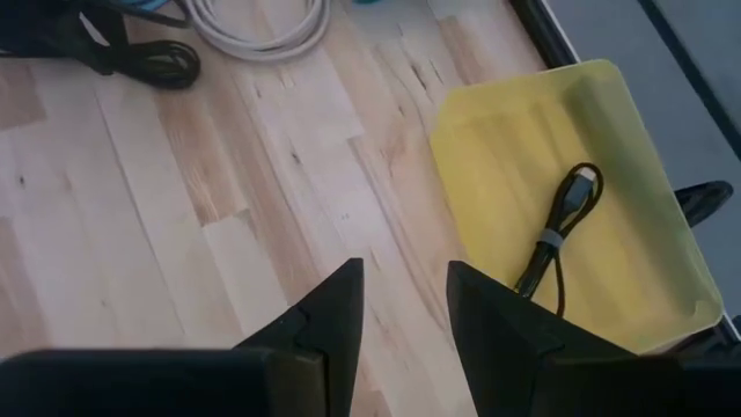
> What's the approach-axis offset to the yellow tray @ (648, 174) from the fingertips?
10.1 in.
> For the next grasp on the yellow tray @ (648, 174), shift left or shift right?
Right.
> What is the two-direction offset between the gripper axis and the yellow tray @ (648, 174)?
Right by 10.2 in, down by 1.5 in.
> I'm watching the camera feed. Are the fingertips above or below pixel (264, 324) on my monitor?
Above.
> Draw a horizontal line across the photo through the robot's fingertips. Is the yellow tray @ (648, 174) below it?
No.
